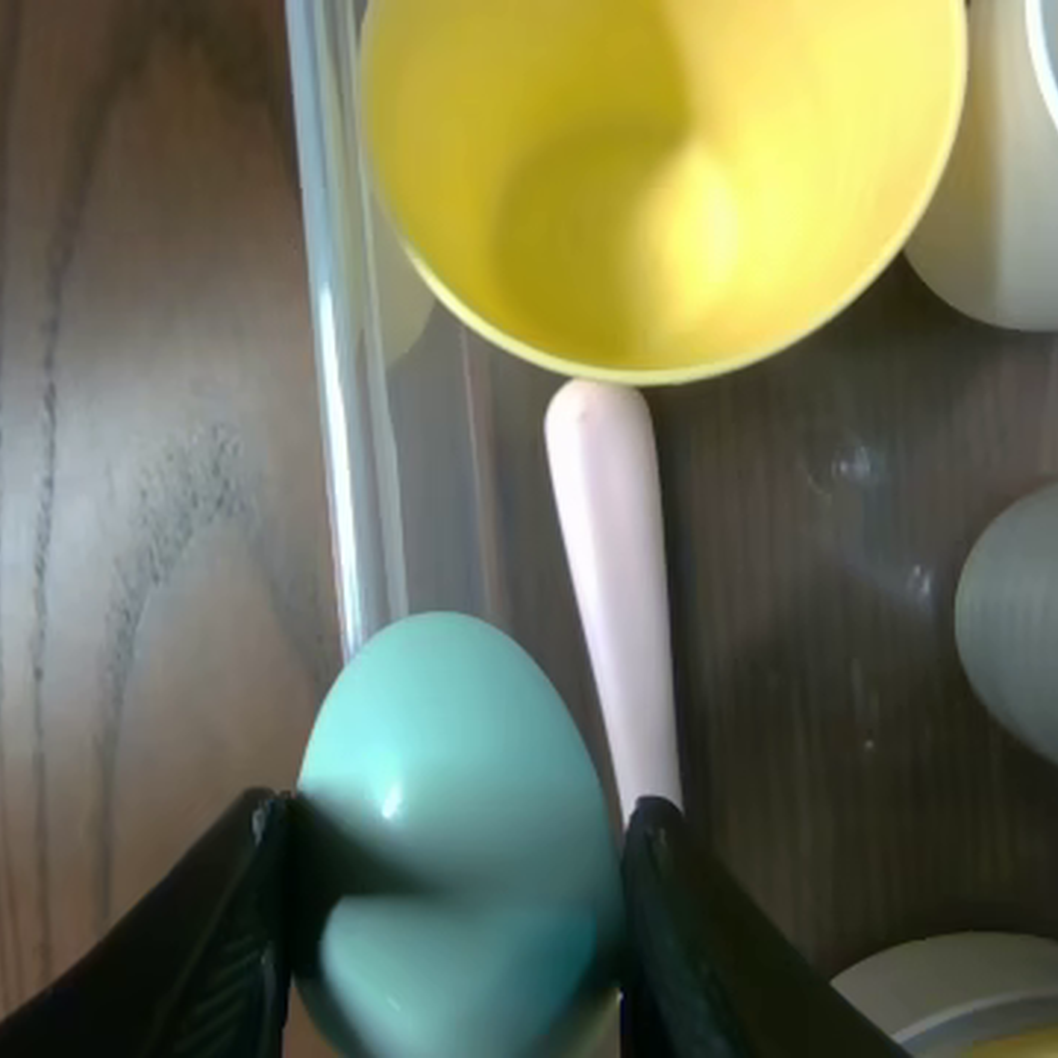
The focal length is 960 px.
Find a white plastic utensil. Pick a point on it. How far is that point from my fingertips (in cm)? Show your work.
Where the fingertips would meet: at (444, 875), depth ≈ 9.5 cm
White plastic utensil: at (603, 451), depth ≈ 19.4 cm
Forward = object depth - fingertip depth = 19.4 - 9.5 = 9.9 cm
Right of the fingertips ≈ 3.2 cm
Down from the fingertips ≈ -5.0 cm
Total distance = √(forward² + right² + down²) = √(9.9² + 3.2² + (-5.0)²) = 11.5 cm
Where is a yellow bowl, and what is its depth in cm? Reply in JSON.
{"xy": [662, 160], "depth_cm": 19.5}
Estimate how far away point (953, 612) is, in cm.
20.0
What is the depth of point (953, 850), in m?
0.20
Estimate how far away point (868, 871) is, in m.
0.20
